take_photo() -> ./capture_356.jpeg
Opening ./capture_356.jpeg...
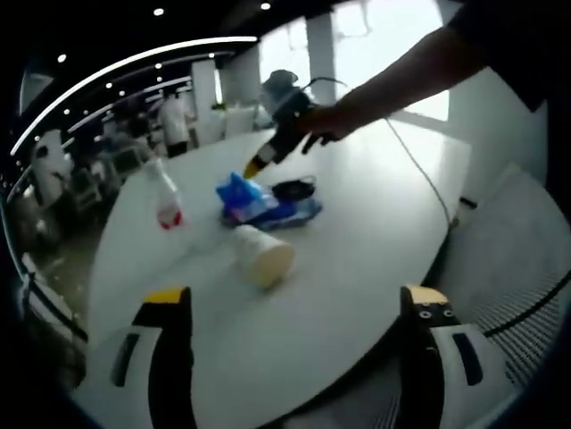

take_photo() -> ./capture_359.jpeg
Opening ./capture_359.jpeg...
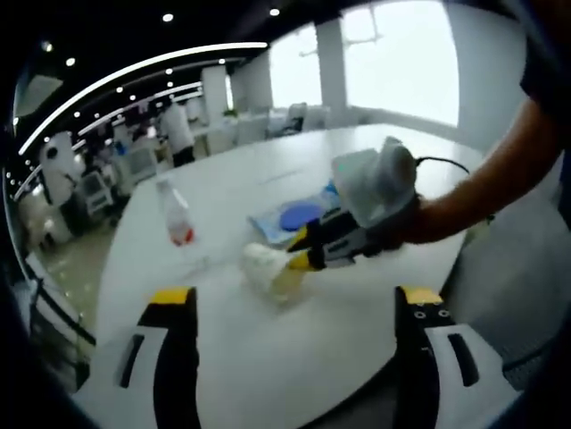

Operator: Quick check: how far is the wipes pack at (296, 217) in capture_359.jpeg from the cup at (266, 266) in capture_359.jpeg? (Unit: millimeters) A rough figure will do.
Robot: 184
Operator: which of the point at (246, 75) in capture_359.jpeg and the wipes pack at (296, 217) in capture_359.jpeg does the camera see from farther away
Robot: point at (246, 75) in capture_359.jpeg
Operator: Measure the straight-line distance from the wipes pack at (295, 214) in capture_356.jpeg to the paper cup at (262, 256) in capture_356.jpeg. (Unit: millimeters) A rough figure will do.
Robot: 167
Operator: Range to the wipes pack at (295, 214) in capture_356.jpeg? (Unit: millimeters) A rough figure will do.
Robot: 379
